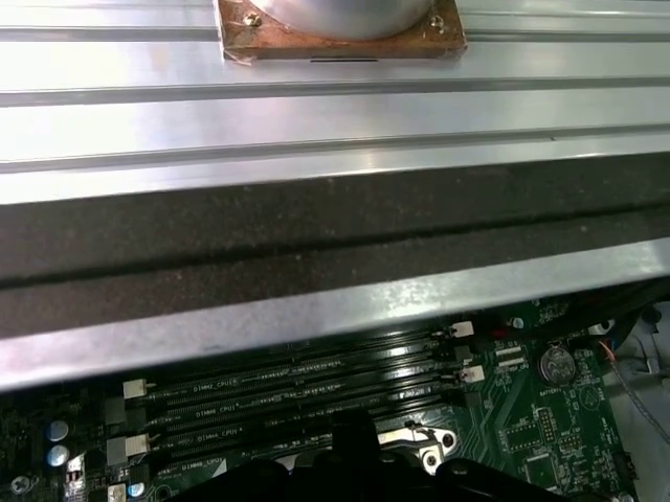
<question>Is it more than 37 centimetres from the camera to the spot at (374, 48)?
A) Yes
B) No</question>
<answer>B</answer>
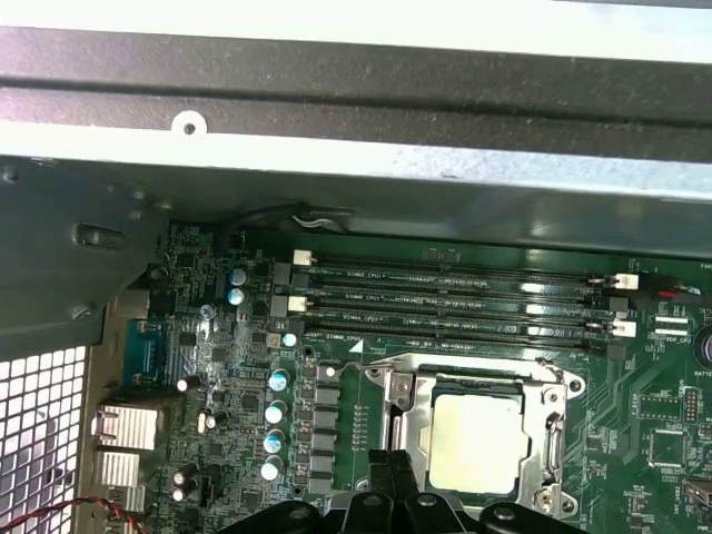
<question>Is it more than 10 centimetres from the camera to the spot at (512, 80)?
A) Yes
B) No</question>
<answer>B</answer>
